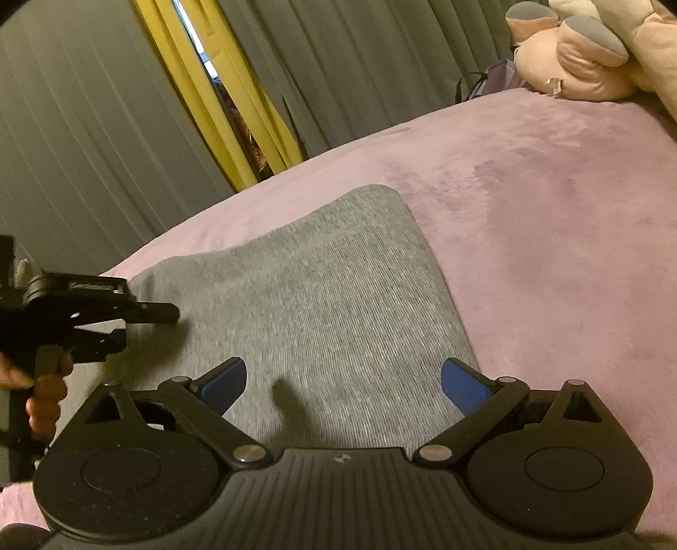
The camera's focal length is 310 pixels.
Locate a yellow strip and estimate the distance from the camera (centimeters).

[205, 97], 91.2 centimeters

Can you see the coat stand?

no

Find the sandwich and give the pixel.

I can't tell, because I don't see any sandwich.

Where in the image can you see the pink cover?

[550, 212]

